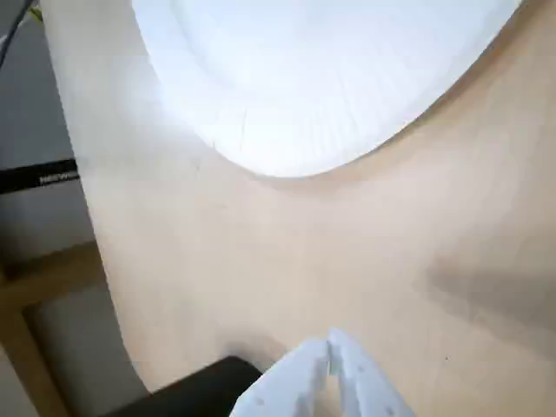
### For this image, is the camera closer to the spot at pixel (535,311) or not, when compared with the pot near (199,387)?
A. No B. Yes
B

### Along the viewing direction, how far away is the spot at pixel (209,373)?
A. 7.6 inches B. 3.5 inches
A

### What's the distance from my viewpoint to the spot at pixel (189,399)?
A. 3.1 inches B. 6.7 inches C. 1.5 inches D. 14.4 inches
B

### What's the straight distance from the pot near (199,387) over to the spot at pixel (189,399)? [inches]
0.4 inches

